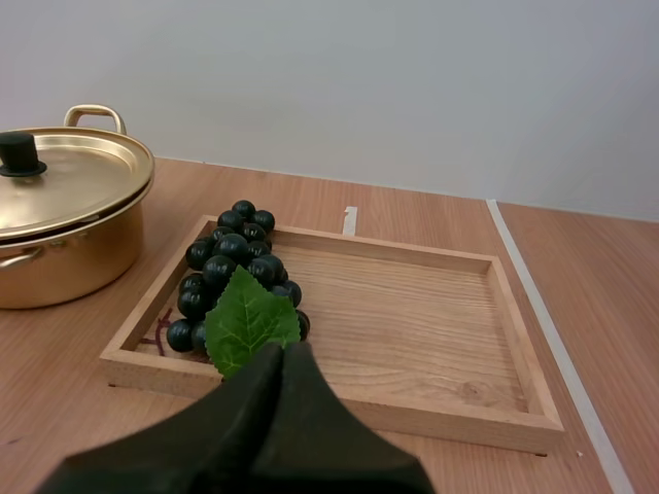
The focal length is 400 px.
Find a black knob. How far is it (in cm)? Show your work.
Pixel: (19, 159)
Endpoints: (23, 132), (23, 176)
Apparent span = 176 - 132 = 44 px
True span ≈ 3.0 cm
Depth = focal length · true span / apparent span = 400 · 3.0 / 44 = 27.3 cm
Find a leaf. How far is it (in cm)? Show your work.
Pixel: (250, 318)
Endpoints: (206, 335), (280, 297)
Apparent span = √((280 - 206)² + (335 - 297)²) = 83 px
True span ≈ 4.5 cm
Depth = focal length · true span / apparent span = 400 · 4.5 / 83 = 21.7 cm
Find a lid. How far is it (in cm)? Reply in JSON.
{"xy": [83, 172], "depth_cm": 29.3}
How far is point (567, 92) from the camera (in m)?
0.401
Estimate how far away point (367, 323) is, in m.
0.288
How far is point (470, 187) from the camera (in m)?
0.474
